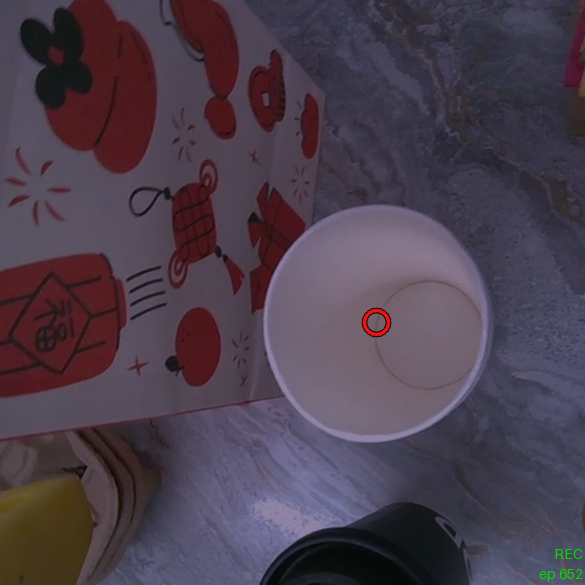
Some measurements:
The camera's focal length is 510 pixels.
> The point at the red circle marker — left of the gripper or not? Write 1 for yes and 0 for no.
0
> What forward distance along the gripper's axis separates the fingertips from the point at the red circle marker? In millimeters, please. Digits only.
194
